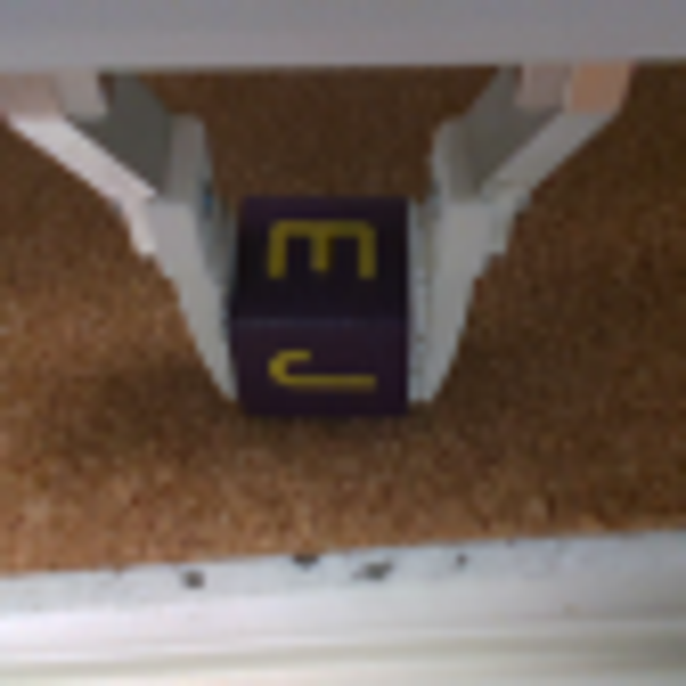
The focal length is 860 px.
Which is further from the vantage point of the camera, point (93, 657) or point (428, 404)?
point (428, 404)

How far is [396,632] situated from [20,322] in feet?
0.41

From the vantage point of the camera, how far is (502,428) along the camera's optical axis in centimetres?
17.8

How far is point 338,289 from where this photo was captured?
0.18 metres

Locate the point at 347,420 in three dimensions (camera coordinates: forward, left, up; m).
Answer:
(0.184, 0.001, -0.016)

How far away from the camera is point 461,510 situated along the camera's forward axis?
6.38 inches

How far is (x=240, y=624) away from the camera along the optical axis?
6.32 inches

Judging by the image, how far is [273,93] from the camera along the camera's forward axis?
0.34 m

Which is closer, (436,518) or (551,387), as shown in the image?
(436,518)

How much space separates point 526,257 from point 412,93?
0.12 meters

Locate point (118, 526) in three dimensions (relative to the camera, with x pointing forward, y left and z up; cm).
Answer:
(16.5, 4.4, -3.5)

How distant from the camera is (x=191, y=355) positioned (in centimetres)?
20.5

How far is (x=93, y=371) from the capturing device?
0.20 meters

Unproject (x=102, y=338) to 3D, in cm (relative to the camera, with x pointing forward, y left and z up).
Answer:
(21.3, 6.2, 0.1)

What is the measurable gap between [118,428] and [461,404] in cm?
7.4

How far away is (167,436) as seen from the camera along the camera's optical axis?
0.600ft

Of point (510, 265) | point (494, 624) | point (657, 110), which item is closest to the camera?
point (494, 624)

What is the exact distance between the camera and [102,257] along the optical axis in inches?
9.62

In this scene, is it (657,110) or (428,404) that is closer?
(428,404)

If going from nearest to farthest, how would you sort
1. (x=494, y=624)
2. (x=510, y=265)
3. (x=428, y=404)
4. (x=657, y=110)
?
1. (x=494, y=624)
2. (x=428, y=404)
3. (x=510, y=265)
4. (x=657, y=110)

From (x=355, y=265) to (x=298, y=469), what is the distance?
0.04 m

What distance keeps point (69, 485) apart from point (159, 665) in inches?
1.61

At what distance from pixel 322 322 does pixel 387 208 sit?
34 millimetres
